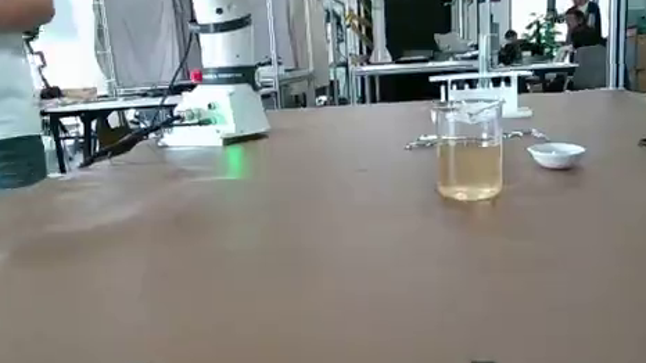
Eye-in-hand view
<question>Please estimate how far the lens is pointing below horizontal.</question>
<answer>13°</answer>
